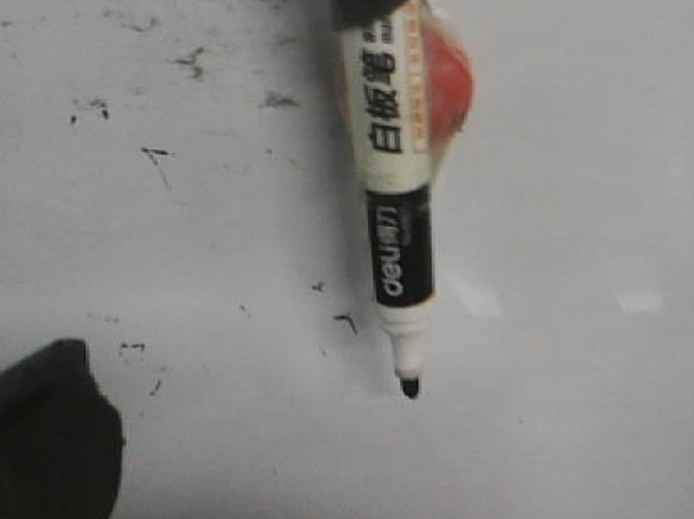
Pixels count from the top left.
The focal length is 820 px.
range offset the surface at (604, 439) behind the surface at (688, 73) (inches):
2.3
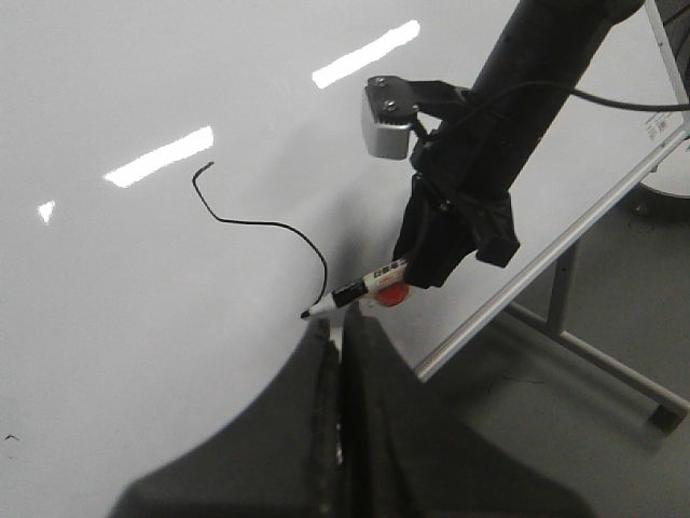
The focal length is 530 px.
range offset the surface at (242, 107) behind the surface at (16, 94) (inches):
2.9
